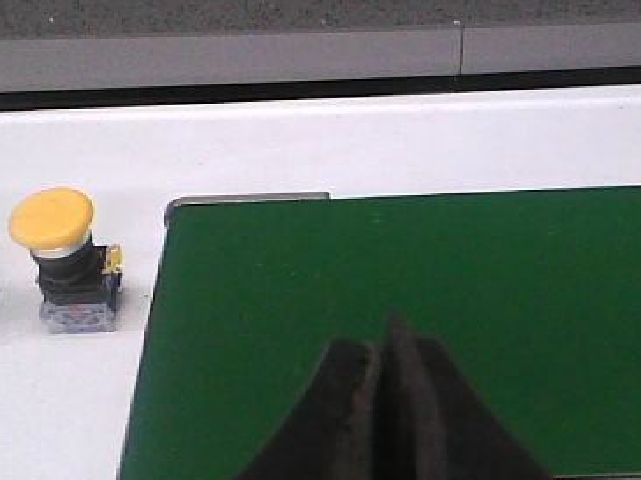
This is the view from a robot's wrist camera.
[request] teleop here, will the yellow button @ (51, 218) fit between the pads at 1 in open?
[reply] nope
